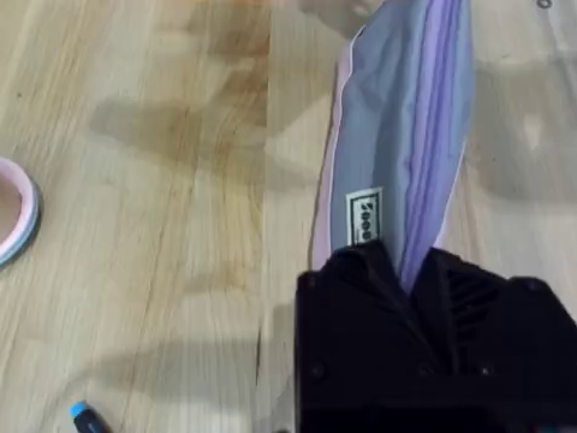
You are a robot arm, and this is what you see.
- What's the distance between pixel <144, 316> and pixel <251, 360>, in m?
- approx 0.067 meters
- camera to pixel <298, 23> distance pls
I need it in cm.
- Its depth is about 34.8 centimeters.
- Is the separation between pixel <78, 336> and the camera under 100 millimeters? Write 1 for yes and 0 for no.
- 0
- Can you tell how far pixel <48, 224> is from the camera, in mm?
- That's 274 millimeters.
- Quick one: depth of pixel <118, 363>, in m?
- That's 0.241 meters.
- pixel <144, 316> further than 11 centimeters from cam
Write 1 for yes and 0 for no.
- 1
